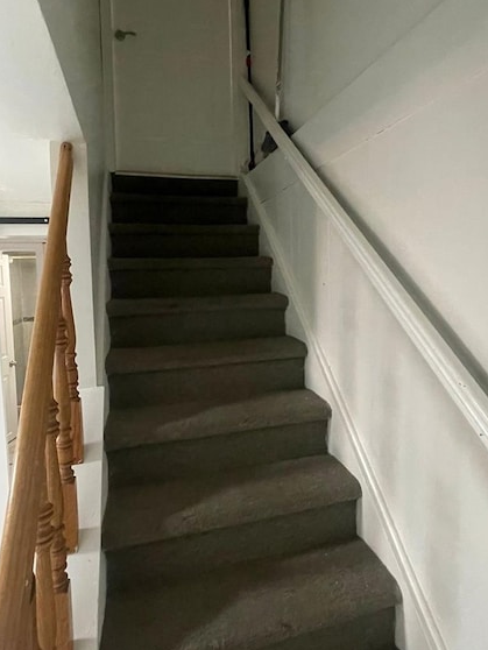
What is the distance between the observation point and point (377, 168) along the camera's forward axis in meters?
1.40

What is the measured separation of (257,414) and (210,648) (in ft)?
2.34

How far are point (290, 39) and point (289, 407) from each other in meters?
1.86

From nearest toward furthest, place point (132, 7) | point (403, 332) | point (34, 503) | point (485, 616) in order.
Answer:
1. point (34, 503)
2. point (485, 616)
3. point (403, 332)
4. point (132, 7)

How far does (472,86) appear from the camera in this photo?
101cm

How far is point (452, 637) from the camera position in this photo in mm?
1165

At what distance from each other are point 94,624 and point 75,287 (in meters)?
1.08

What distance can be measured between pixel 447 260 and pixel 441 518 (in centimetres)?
68

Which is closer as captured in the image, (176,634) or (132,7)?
(176,634)

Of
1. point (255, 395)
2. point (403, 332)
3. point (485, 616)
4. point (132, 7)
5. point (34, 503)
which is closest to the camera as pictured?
point (34, 503)

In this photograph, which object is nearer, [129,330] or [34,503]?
[34,503]

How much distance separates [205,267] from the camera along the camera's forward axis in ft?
7.32

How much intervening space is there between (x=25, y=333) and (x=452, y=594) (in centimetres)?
445

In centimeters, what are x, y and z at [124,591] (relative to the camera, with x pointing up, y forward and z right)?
(-77, 135, -35)

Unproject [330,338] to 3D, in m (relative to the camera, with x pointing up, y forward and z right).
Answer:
(-0.05, 1.78, 0.35)

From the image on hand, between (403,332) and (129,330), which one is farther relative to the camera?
(129,330)

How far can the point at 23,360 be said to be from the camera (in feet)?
14.9

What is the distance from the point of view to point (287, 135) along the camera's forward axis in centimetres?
206

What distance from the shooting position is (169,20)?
3.09 metres

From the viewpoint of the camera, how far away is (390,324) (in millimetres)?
1363

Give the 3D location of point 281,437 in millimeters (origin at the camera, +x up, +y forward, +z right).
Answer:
(-423, 1703, 144)

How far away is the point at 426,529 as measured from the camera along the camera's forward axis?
4.12ft

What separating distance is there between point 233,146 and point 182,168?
43cm
